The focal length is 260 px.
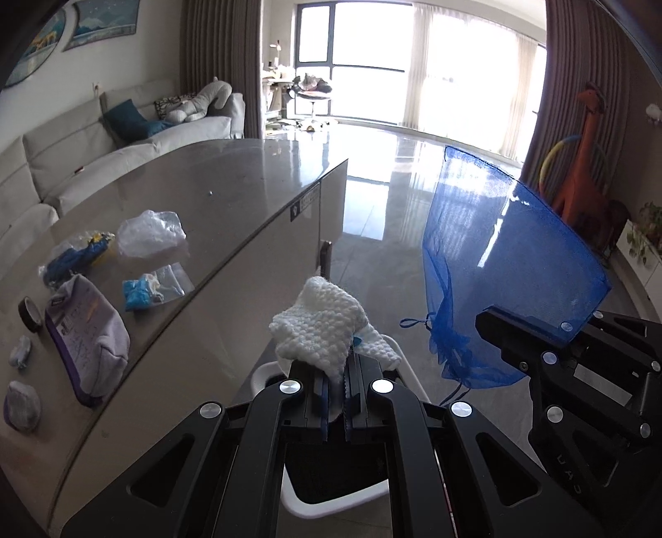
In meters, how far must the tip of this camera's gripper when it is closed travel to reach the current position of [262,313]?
0.31

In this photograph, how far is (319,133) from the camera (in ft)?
9.25

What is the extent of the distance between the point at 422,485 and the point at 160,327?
0.799 ft

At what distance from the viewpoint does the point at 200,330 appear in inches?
10.30

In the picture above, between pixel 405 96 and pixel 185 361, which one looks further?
pixel 405 96

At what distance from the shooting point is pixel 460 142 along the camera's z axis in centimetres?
303.5

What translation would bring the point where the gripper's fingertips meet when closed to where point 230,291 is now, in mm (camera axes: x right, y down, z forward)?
(-128, -17, 175)

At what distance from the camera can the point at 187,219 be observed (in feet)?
1.11

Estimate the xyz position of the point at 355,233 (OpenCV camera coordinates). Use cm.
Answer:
(10.3, -19.3, 109.8)

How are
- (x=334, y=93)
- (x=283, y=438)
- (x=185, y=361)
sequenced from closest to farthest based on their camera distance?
(x=283, y=438) → (x=185, y=361) → (x=334, y=93)

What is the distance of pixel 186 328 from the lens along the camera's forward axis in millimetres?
238

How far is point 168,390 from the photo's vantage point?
0.22m

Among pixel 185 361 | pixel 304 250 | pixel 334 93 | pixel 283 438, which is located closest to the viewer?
pixel 283 438

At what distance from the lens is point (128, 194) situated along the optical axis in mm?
437

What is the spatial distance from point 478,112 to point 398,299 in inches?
139.54

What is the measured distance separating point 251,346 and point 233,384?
0.238ft

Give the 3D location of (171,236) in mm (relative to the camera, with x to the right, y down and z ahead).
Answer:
(-199, -52, 268)

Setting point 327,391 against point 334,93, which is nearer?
point 327,391

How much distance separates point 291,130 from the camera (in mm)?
2907

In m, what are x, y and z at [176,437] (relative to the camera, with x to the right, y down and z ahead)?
(-0.043, 0.044, 0.051)

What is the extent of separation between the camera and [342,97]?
10.577 feet

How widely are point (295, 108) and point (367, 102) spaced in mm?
1097

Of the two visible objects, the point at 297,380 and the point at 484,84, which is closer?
the point at 297,380

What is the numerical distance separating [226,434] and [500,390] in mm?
750

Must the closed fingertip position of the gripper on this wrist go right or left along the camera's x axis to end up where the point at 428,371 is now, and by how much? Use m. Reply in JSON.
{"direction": "right", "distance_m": 0.256}

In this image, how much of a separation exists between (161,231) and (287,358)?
10.34 inches

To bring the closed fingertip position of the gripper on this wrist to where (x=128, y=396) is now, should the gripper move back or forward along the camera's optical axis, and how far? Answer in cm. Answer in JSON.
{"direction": "forward", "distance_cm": 3.2}
